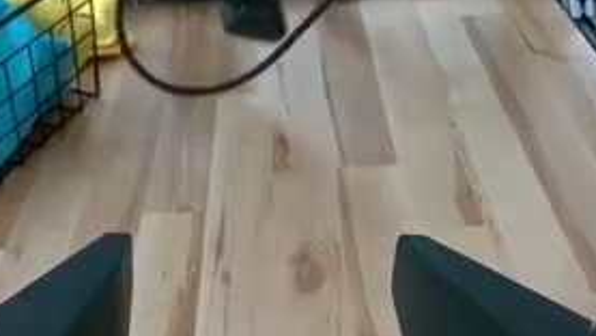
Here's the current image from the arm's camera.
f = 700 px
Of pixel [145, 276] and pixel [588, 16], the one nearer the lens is pixel [145, 276].
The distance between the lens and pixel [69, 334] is sixty-nine millimetres.
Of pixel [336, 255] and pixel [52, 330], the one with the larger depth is pixel [336, 255].
